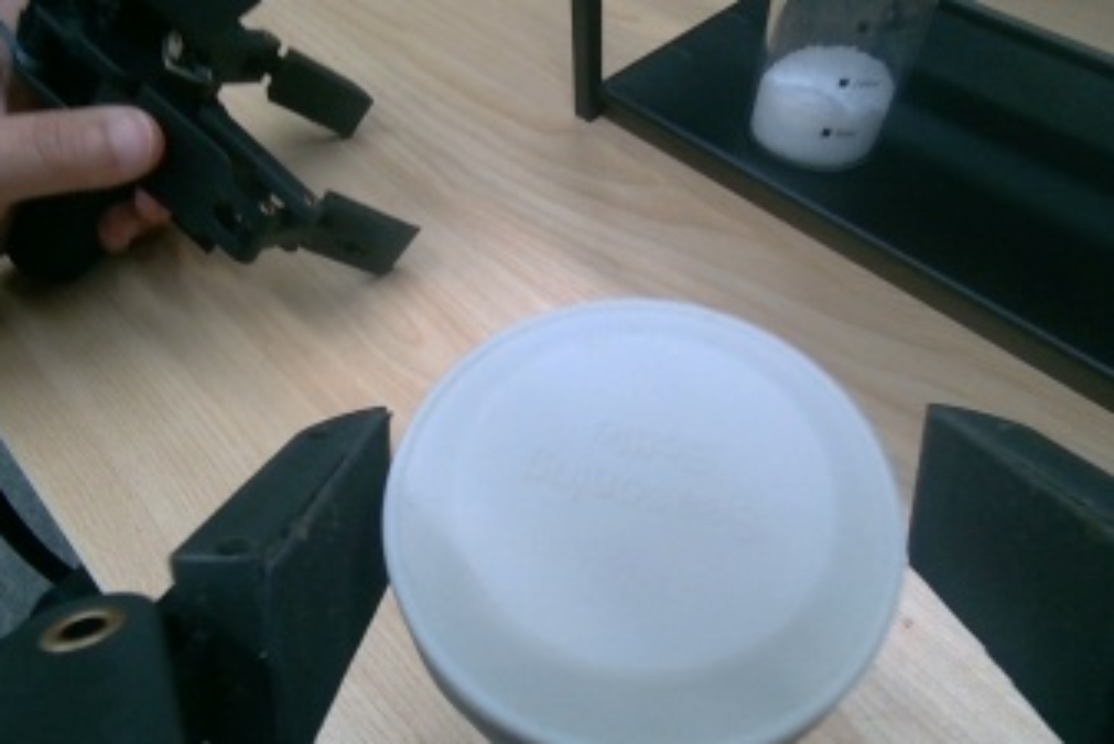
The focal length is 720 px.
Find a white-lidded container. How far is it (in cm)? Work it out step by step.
Location: (642, 547)
Opposite edges: (421, 651), (870, 426)
Size in pixels = sqrt((870 - 421)^2 + (651 - 426)^2) = 502 px
Real size: about 5.2 cm
Distance from the camera = focal length * real size / size in pixels = 720 * 5.2 / 502 = 7.5 cm
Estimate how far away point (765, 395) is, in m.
0.079
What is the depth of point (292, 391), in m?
0.239
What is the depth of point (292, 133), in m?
0.318
